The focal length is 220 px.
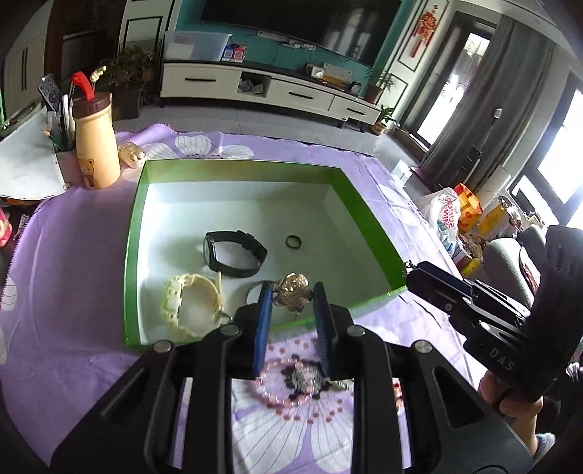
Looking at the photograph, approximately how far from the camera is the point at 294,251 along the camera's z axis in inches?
11.49

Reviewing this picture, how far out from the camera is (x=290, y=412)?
16.2 cm

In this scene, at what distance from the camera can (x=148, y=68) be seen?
3.553 ft

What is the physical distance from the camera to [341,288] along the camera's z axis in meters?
0.273

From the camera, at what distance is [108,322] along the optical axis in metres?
0.154

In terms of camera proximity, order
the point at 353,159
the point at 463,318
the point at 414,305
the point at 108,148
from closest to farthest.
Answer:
the point at 463,318, the point at 108,148, the point at 414,305, the point at 353,159

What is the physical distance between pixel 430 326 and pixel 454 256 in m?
1.034

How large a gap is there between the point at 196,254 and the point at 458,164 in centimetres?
236.1

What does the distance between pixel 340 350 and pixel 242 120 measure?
5.641 feet

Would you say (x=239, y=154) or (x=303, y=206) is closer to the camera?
(x=303, y=206)

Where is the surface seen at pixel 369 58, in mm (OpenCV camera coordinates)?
(785, -1735, 1649)

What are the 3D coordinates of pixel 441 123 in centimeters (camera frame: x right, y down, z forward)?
(190.7, -137.7, 214.0)

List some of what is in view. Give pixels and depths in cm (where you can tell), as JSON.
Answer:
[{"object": "brown lid", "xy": [93, 106]}, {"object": "dark ring", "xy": [293, 241]}, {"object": "gold leaf-shaped brooch", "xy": [292, 298], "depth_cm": 11.9}, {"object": "pink bead bracelet", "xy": [280, 386]}, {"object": "thin grey hoop", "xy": [252, 290]}, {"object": "green box", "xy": [240, 164], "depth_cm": 26.8}]

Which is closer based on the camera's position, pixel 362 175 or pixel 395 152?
pixel 362 175

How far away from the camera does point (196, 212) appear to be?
280mm

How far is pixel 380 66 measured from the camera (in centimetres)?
175.3

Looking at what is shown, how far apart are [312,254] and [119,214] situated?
270mm

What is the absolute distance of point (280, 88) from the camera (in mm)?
1531
